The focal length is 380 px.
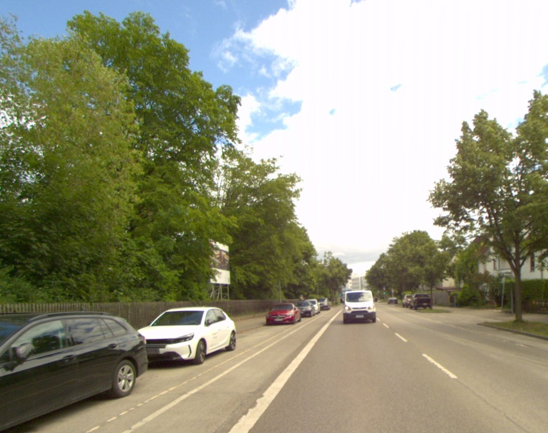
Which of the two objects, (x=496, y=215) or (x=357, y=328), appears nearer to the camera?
(x=496, y=215)

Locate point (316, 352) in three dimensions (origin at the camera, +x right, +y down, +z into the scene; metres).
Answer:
(1.32, 4.15, 11.28)

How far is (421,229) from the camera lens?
74.9 metres

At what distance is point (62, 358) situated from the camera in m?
5.58

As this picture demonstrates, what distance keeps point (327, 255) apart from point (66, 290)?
65.6 meters

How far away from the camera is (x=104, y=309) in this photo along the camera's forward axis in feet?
46.4

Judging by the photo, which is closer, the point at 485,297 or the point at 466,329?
the point at 466,329

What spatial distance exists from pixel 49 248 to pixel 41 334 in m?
8.37

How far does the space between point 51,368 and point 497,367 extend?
26.2ft

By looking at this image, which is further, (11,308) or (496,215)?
(496,215)

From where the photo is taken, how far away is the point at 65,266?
522 inches

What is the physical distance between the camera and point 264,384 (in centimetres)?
736

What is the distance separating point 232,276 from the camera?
109 ft

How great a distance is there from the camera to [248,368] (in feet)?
30.3

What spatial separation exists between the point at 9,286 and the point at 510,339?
1552 cm

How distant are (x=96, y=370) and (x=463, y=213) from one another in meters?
16.5

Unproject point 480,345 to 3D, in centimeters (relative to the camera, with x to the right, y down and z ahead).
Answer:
(654, 395, 1068)

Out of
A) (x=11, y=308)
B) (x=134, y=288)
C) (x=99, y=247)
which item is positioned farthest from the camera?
(x=134, y=288)

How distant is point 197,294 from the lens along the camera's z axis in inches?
818

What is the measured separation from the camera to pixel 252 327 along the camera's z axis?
22.5m

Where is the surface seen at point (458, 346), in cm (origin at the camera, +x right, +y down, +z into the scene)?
(574, 393, 1065)

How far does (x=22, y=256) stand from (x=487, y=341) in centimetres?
1463

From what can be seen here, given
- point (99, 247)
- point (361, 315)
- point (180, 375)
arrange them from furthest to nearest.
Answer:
point (361, 315) > point (99, 247) > point (180, 375)
